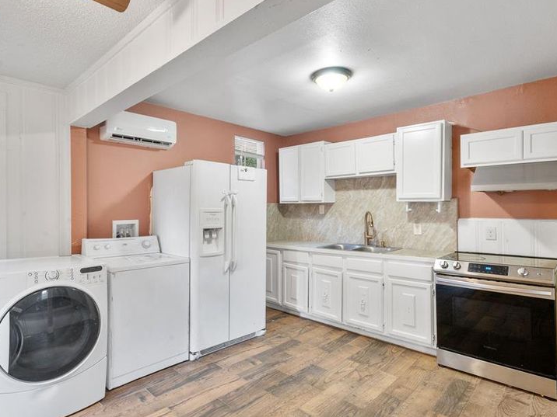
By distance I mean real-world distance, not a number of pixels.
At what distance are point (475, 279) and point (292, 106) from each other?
7.72 ft

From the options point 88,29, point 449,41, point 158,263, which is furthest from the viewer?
point 158,263

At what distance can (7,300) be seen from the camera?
1.92 meters

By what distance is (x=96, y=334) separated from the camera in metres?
2.26

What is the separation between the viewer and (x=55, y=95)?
9.05ft

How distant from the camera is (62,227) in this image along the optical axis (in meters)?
2.78

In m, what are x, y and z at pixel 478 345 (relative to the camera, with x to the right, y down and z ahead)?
(1.57, 1.09, 2.71)

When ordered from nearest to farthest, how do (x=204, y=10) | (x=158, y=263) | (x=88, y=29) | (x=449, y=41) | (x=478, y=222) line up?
(x=204, y=10) → (x=88, y=29) → (x=449, y=41) → (x=158, y=263) → (x=478, y=222)

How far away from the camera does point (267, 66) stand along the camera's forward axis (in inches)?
101

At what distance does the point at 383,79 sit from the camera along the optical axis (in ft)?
9.40

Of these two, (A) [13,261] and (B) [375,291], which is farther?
(B) [375,291]

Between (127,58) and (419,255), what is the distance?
117 inches

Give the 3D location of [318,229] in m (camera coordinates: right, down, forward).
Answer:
(0.54, 0.29, 4.59)

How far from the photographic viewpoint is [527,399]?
2.42 meters

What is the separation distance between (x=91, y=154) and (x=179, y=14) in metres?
1.93

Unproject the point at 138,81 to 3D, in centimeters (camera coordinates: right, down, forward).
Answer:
(-82, -74, 187)

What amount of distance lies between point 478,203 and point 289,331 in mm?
2304

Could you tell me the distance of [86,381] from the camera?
2196mm

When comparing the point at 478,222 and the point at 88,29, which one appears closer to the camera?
the point at 88,29

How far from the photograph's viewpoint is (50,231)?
2736mm

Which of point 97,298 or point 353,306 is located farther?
point 353,306

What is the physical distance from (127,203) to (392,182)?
291 centimetres

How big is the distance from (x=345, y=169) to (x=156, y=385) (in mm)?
2928
